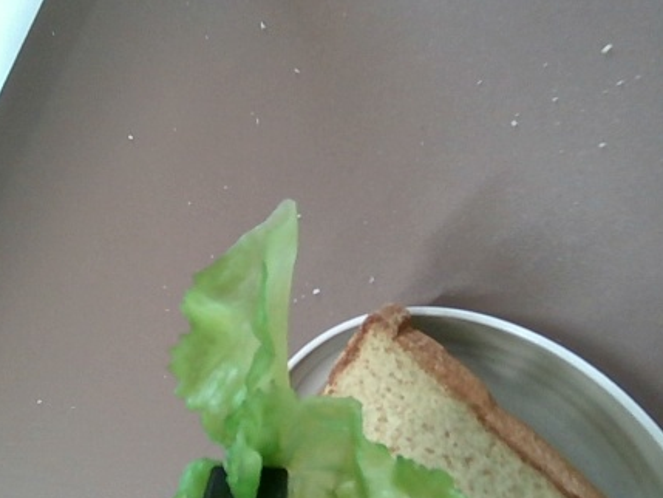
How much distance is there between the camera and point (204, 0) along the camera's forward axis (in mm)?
331

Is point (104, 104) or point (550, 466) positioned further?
point (104, 104)

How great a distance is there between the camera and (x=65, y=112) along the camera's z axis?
402 mm

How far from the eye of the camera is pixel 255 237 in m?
0.164

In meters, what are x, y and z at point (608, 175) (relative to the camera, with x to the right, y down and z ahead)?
(0.099, -0.026, 0.224)

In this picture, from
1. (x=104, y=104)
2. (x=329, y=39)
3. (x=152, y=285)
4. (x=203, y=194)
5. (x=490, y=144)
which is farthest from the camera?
(x=104, y=104)

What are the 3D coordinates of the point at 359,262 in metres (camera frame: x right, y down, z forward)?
(0.013, 0.006, 0.279)

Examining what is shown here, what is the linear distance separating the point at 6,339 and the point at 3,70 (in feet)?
0.685

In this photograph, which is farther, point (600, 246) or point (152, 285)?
point (152, 285)

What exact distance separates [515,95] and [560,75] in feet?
0.056

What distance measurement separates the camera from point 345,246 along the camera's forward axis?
28.3 cm

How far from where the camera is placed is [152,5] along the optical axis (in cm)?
35.4

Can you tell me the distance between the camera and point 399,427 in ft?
0.741

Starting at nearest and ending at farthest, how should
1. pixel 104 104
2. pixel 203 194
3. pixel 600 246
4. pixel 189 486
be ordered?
pixel 189 486, pixel 600 246, pixel 203 194, pixel 104 104

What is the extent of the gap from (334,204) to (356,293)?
0.141 ft

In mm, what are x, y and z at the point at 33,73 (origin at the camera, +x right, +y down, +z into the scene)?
(-214, -126, 423)

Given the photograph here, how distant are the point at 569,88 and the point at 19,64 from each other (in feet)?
1.259

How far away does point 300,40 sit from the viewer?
0.297m

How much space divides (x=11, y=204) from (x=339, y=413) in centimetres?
37.8

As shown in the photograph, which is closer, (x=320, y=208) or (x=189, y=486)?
(x=189, y=486)

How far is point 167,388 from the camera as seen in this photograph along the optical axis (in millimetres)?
348

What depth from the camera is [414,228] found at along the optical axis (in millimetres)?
264

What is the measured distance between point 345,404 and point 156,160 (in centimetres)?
23.4
